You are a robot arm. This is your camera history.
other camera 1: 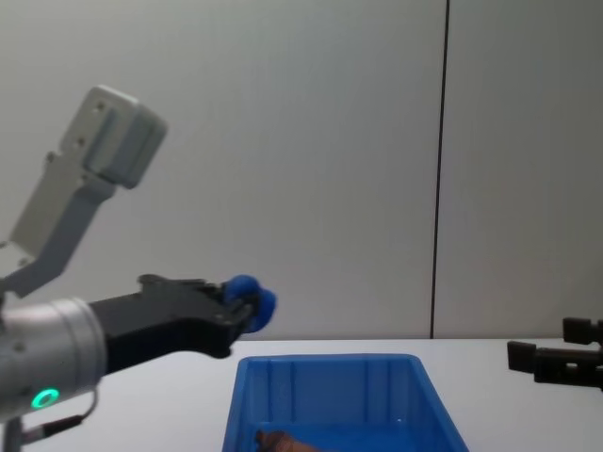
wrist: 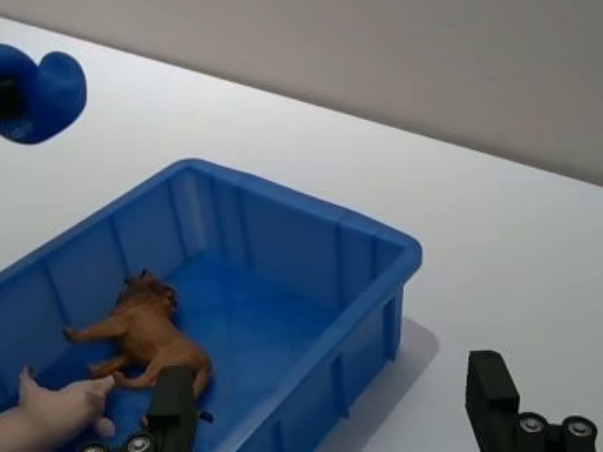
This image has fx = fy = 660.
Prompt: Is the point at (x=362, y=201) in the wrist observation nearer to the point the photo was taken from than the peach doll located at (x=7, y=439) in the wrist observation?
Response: no

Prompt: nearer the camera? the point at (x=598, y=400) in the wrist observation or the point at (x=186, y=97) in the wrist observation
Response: the point at (x=598, y=400) in the wrist observation

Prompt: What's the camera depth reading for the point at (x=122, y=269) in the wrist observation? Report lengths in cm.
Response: about 40.2 cm

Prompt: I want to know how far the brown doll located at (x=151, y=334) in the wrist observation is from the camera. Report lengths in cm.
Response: about 35.9 cm

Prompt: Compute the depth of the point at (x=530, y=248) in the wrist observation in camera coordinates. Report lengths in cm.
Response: about 44.1 cm

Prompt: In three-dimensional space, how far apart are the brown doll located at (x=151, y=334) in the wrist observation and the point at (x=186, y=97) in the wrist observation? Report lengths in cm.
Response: about 35.7 cm

